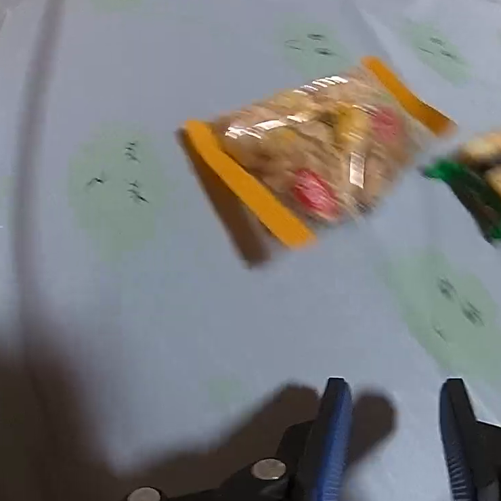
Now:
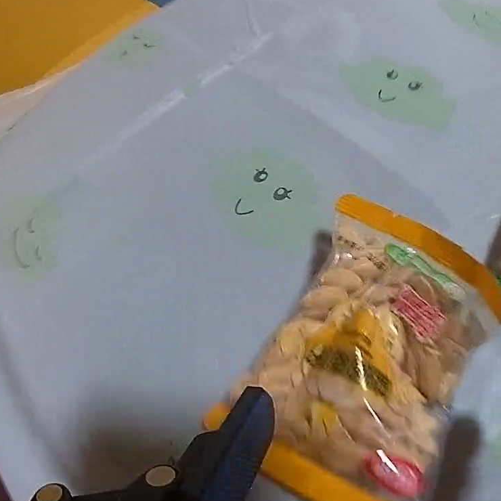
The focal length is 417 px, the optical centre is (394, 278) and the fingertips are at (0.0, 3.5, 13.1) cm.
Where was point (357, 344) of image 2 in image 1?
[331, 121]
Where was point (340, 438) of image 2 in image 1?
[286, 155]
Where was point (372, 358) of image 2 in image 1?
[336, 129]
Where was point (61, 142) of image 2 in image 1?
out of view
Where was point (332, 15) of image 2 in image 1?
out of view
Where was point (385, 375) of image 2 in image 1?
[341, 140]
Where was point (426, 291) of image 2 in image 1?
[395, 120]
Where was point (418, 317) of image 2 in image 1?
[380, 130]
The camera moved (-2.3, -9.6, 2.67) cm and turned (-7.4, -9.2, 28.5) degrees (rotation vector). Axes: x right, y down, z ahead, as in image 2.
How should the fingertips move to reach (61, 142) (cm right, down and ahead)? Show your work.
Same point in image 1: out of view, so can't triangulate
Depth ≈ 19.6 cm
Right of the camera ≈ -21.8 cm
Down from the camera ≈ -8.9 cm
Offset = (right, down, depth) - fingertips = (-21.8, -8.9, 19.6) - (0.0, 3.5, 13.1) = (-21.8, -12.4, 6.5) cm
Between the fingers? no
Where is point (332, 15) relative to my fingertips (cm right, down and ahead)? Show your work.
Same point in image 1: out of view, so can't triangulate
Depth ≈ 24.4 cm
Right of the camera ≈ -4.3 cm
Down from the camera ≈ -18.2 cm
Offset = (right, down, depth) - fingertips = (-4.3, -18.2, 24.4) - (0.0, 3.5, 13.1) = (-4.3, -21.7, 11.3) cm
Between the fingers? no
